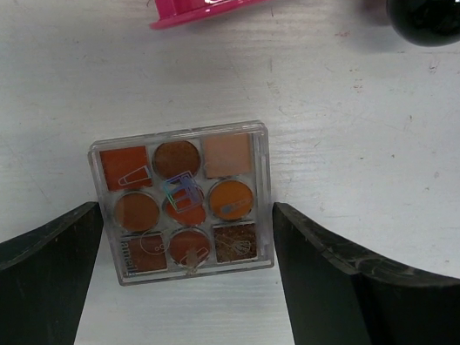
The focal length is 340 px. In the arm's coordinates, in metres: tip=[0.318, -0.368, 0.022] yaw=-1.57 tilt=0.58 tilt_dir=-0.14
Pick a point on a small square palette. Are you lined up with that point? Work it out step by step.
Small square palette: at (184, 194)
Spot straight below the gripper: (185, 209)
Error right in the image ≈ -0.001 m
Error up in the image ≈ 0.008 m
Image right, in the arm's axes = (cos(yaw), sin(yaw)) = (cos(-1.57), sin(-1.57)) = (0.001, -1.000)
Image up, in the arm's axes = (-sin(yaw), cos(yaw)) = (1.000, 0.001)
Move = error right × image right + error up × image up = -0.001 × (0.001, -1.000) + 0.008 × (1.000, 0.001) = (0.008, 0.001) m
New position = tip + move = (0.318, -0.368) + (0.008, 0.001) = (0.326, -0.367) m
Length of the move = √(0.008² + 0.001²) = 0.008 m
Lined up (within 0.02 m)? 0.008 < 0.02, so yes
